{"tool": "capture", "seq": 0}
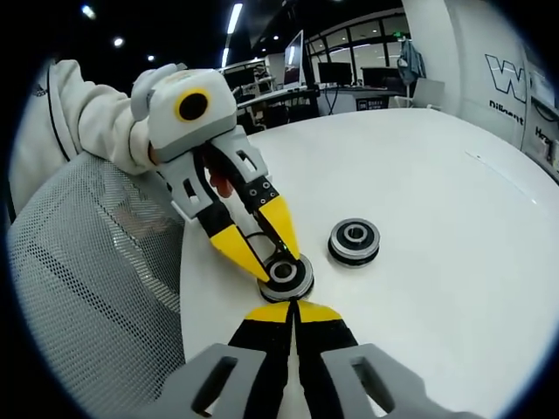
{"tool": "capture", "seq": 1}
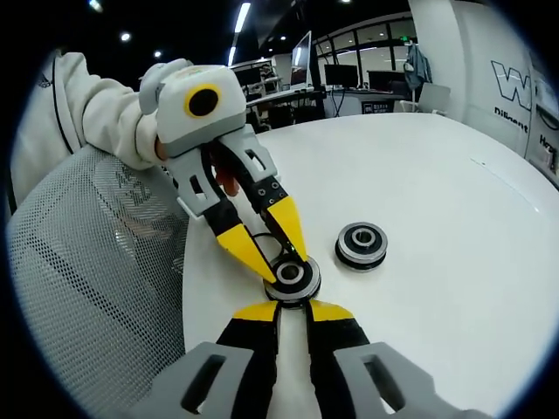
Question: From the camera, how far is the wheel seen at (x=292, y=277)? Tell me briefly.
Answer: Roughly 12.5 cm from the viewpoint.

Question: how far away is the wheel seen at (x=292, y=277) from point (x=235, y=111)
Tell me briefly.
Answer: approx 12.6 cm

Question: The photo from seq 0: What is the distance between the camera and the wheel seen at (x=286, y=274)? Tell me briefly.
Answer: It's 12.8 cm away.

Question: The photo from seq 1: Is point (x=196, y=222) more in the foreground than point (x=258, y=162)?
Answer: no

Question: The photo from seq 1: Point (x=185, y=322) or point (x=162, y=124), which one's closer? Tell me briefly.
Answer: Point (x=162, y=124) is closer to the camera.

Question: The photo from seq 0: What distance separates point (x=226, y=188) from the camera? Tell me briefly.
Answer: 18.9 cm from the camera.

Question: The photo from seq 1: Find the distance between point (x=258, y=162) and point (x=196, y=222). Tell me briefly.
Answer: It comes to 14.2 cm.

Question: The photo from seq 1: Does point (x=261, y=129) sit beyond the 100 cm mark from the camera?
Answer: yes

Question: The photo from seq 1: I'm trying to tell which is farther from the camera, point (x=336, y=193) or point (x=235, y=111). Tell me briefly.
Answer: The farther one is point (x=336, y=193).

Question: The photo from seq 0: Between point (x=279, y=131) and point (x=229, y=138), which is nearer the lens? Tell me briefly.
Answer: The closer one is point (x=229, y=138).

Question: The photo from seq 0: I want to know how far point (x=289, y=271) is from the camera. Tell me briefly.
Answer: Point (x=289, y=271) sits about 12.9 cm away.

